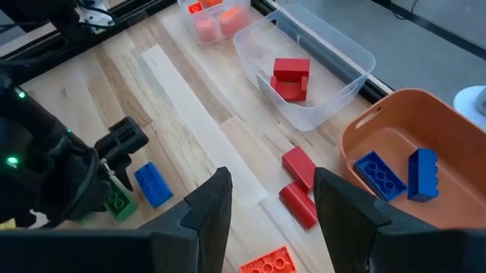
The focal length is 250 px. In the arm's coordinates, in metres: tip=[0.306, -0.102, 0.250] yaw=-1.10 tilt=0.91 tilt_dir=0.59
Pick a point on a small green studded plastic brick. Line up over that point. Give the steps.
Small green studded plastic brick: pixel (120, 205)
Spot straight below the gripper: (283, 247)
Gap right in the picture ~ -0.235 m
Gap up in the picture ~ 0.060 m
Picture right, in the arm's axes = (cos(yaw), sin(yaw)) = (cos(-1.10), sin(-1.10)) = (0.454, -0.891)
Picture up, in the arm's axes = (-sin(yaw), cos(yaw)) = (0.891, 0.454)
Move = gap right * picture right + gap up * picture up = -0.235 * (0.454, -0.891) + 0.060 * (0.891, 0.454) = (-0.053, 0.237) m
Target = tip + move = (0.306, -0.102) + (-0.053, 0.237) = (0.253, 0.135) m
Distance to move = sqrt((-0.053)**2 + 0.237**2) = 0.243 m
Lined up already (within 0.02 m)? 0.243 >= 0.02, so no
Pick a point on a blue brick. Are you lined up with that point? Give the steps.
Blue brick: pixel (422, 159)
Spot straight below the gripper: (283, 247)
Gap right in the picture ~ 0.189 m
Gap up in the picture ~ 0.102 m
Picture right, in the arm's axes = (cos(yaw), sin(yaw)) = (cos(-1.10), sin(-1.10)) = (0.454, -0.891)
Picture up, in the arm's axes = (-sin(yaw), cos(yaw)) = (0.891, 0.454)
Move = gap right * picture right + gap up * picture up = 0.189 * (0.454, -0.891) + 0.102 * (0.891, 0.454) = (0.177, -0.122) m
Target = tip + move = (0.306, -0.102) + (0.177, -0.122) = (0.483, -0.224) m
Distance to move = sqrt(0.177**2 + (-0.122)**2) = 0.215 m
Lined up (within 0.02 m)? 0.215 >= 0.02, so no
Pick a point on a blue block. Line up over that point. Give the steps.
Blue block: pixel (375, 173)
Spot straight below the gripper: (283, 247)
Gap right in the picture ~ 0.125 m
Gap up in the picture ~ 0.085 m
Picture right, in the arm's axes = (cos(yaw), sin(yaw)) = (cos(-1.10), sin(-1.10)) = (0.454, -0.891)
Picture up, in the arm's axes = (-sin(yaw), cos(yaw)) = (0.891, 0.454)
Move = gap right * picture right + gap up * picture up = 0.125 * (0.454, -0.891) + 0.085 * (0.891, 0.454) = (0.132, -0.073) m
Target = tip + move = (0.306, -0.102) + (0.132, -0.073) = (0.438, -0.175) m
Distance to move = sqrt(0.132**2 + (-0.073)**2) = 0.151 m
Lined up already (within 0.02 m)? 0.151 >= 0.02, so no
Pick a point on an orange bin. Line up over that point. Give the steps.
Orange bin: pixel (408, 122)
Spot straight below the gripper: (283, 247)
Gap right in the picture ~ 0.193 m
Gap up in the picture ~ 0.163 m
Picture right, in the arm's axes = (cos(yaw), sin(yaw)) = (cos(-1.10), sin(-1.10)) = (0.454, -0.891)
Picture up, in the arm's axes = (-sin(yaw), cos(yaw)) = (0.891, 0.454)
Move = gap right * picture right + gap up * picture up = 0.193 * (0.454, -0.891) + 0.163 * (0.891, 0.454) = (0.233, -0.098) m
Target = tip + move = (0.306, -0.102) + (0.233, -0.098) = (0.539, -0.200) m
Distance to move = sqrt(0.233**2 + (-0.098)**2) = 0.253 m
Lined up already (within 0.02 m)? 0.253 >= 0.02, so no
